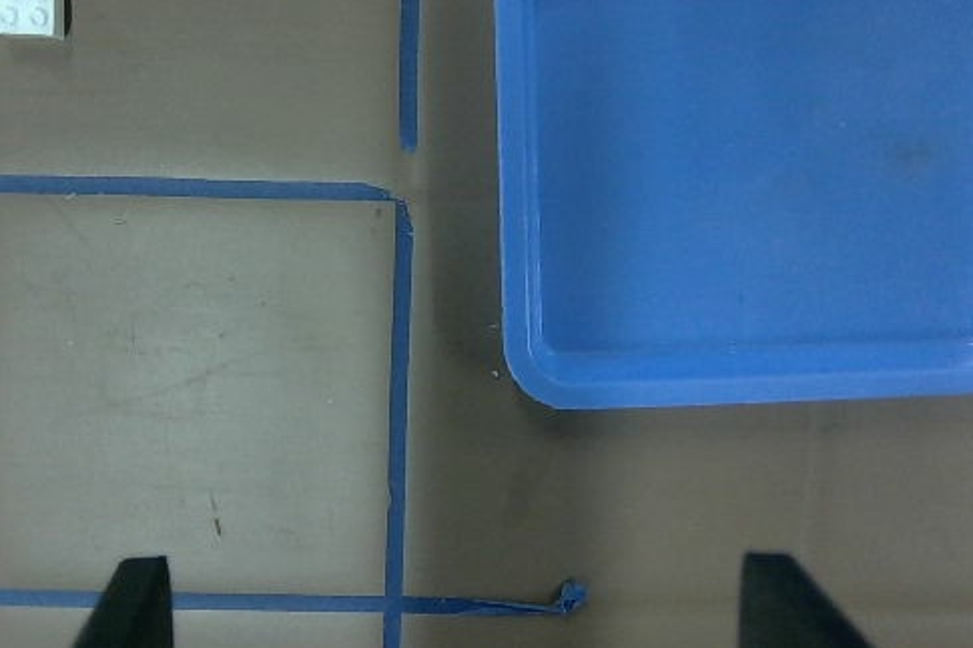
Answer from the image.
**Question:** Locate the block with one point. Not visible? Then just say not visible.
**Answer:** (33,5)

